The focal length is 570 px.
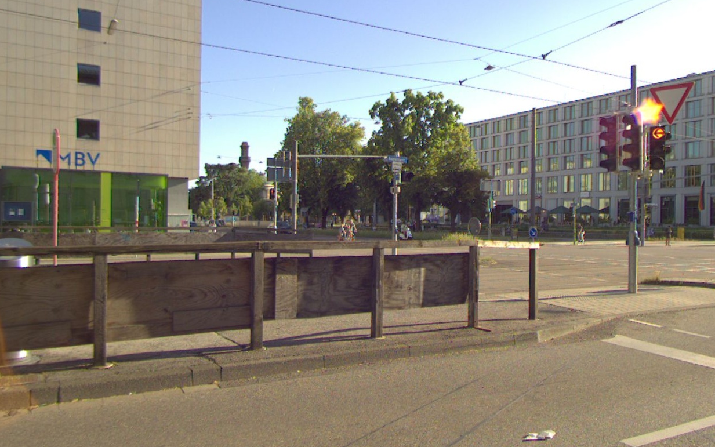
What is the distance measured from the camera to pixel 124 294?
5.25m

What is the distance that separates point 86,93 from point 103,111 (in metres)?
1.39

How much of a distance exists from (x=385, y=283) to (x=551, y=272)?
10.0 m

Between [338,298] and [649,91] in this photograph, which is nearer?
[338,298]

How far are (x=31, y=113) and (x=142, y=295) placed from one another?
34.9m

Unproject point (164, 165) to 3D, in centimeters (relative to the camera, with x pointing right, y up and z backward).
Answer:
(-1285, 371, -3840)

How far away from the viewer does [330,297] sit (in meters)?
6.29

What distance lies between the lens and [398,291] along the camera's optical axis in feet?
22.3

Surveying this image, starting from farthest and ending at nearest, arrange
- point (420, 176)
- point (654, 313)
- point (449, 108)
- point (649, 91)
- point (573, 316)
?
1. point (449, 108)
2. point (420, 176)
3. point (649, 91)
4. point (654, 313)
5. point (573, 316)

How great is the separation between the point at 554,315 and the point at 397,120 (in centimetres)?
5771

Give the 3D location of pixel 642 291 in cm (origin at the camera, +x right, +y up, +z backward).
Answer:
(543, -125, -1072)

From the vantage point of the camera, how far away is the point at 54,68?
3523cm

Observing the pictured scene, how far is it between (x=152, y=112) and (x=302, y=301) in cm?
3535

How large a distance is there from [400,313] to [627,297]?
4.67 metres

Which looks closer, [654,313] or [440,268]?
[440,268]

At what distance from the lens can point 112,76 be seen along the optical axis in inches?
1449

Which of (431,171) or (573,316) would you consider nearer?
(573,316)

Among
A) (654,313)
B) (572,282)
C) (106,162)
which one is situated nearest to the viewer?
(654,313)

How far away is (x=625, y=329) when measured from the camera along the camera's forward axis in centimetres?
758

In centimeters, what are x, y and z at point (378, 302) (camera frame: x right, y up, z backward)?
(24, -87, -656)

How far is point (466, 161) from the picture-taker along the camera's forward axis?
5910 cm

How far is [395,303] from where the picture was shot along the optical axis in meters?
6.69

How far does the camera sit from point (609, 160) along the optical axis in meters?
11.2
